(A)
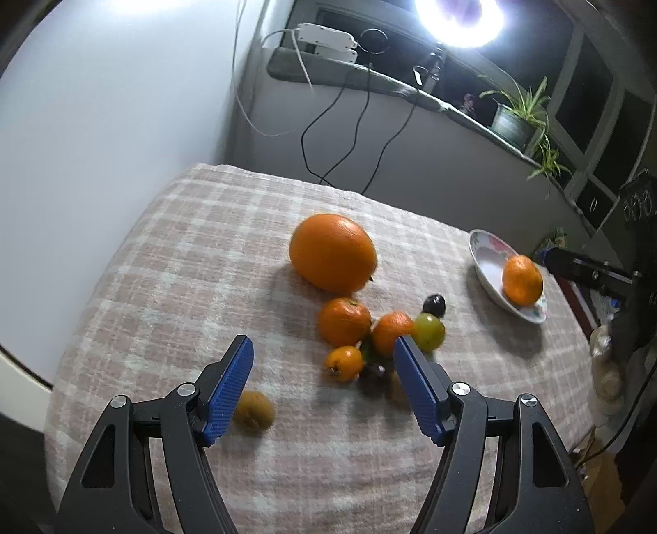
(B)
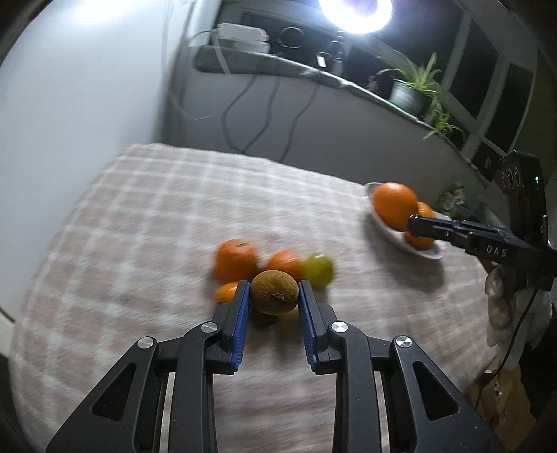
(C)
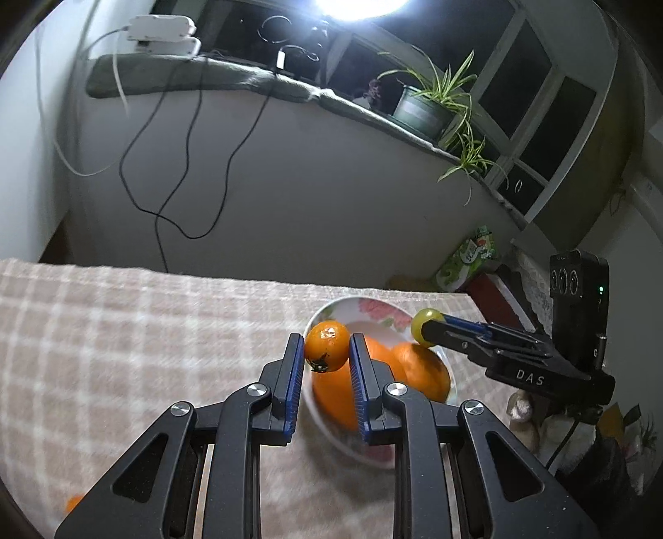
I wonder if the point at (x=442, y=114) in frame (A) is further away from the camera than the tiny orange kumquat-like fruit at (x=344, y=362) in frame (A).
Yep.
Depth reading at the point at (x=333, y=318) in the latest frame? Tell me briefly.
Close to 244 mm.
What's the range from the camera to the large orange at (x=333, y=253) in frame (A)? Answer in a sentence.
I'd say 193 mm.
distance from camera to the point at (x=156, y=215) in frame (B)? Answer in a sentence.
It's 207 mm away.
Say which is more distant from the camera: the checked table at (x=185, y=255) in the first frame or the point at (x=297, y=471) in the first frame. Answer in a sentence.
The farther one is the checked table at (x=185, y=255) in the first frame.
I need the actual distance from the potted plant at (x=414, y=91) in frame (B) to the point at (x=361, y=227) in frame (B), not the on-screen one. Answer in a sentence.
They're about 660 mm apart.
